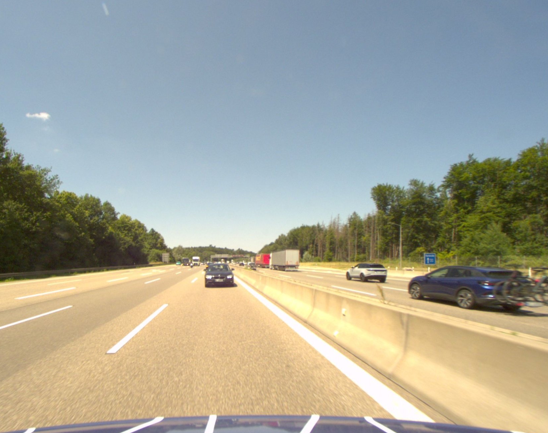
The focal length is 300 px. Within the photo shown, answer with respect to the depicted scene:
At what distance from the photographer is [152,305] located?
1054 cm

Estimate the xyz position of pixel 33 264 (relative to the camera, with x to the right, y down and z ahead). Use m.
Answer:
(-32.49, 6.14, 34.72)

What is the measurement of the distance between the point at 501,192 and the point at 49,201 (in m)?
84.2

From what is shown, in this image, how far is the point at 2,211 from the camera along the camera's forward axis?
1336 inches

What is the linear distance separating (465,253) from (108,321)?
70887 mm

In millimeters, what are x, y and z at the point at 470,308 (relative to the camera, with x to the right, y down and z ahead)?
(6890, 3467, 12343)

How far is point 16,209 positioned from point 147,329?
138ft

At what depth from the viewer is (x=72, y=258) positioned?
47725mm

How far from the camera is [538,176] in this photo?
222 ft

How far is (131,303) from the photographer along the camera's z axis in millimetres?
11064

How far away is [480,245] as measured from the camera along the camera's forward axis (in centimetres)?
6087

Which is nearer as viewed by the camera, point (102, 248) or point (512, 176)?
point (102, 248)

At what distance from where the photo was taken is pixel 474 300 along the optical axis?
12.1 meters

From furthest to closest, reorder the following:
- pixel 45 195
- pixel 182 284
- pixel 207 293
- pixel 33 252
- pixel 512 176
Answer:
1. pixel 512 176
2. pixel 45 195
3. pixel 33 252
4. pixel 182 284
5. pixel 207 293

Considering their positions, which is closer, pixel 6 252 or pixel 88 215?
pixel 6 252

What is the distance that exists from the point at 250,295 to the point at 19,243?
113ft

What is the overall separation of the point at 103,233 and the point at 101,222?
221cm

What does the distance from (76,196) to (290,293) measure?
53.7 m

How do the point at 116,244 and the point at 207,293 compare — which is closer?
the point at 207,293

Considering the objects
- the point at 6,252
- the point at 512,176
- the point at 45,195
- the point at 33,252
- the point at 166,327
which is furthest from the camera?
the point at 512,176

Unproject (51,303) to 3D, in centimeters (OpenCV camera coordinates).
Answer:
(-981, 369, 1122)

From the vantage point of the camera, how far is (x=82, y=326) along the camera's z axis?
6.96m

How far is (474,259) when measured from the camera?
63435 mm
